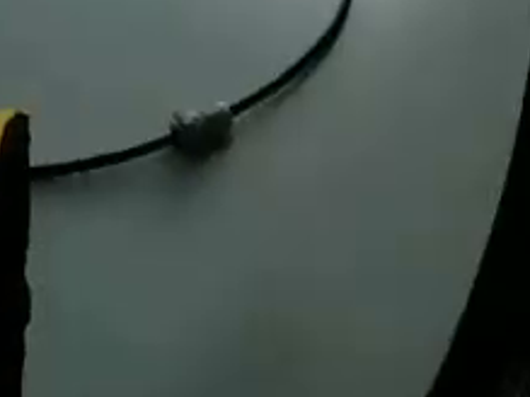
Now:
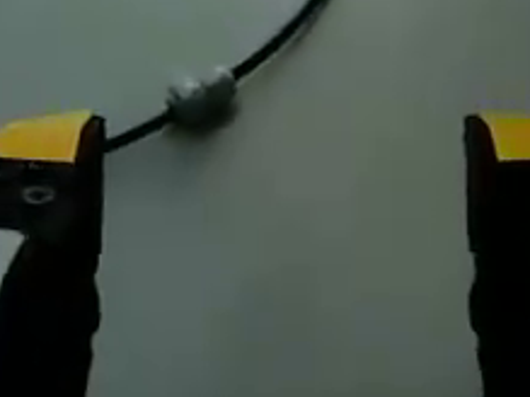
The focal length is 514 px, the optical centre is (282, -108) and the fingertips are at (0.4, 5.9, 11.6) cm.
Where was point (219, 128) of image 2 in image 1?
[214, 156]
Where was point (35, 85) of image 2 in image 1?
[38, 95]
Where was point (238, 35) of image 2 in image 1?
[240, 77]
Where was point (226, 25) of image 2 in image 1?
[229, 68]
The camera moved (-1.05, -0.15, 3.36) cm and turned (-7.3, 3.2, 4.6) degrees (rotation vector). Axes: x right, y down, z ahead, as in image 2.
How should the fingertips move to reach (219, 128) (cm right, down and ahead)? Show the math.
Same point in image 1: (214, 156)
Lens distortion: too large to triangulate
Depth by eye ~ 22.0 cm
Right of the camera ~ -2.9 cm
Down from the camera ~ 11.0 cm
From the fingertips = (right, down, depth) - fingertips = (-2.9, 11.0, 22.0) - (0.4, 5.9, 11.6) = (-3.3, 5.1, 10.4) cm
Between the fingers? no
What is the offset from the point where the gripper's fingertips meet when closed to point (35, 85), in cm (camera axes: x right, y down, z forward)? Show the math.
Same point in image 1: (38, 95)
Lens distortion: too large to triangulate
Depth by eye ~ 23.4 cm
Right of the camera ~ -13.0 cm
Down from the camera ~ 10.2 cm
From the fingertips = (right, down, depth) - fingertips = (-13.0, 10.2, 23.4) - (0.4, 5.9, 11.6) = (-13.4, 4.3, 11.8) cm
Between the fingers? no
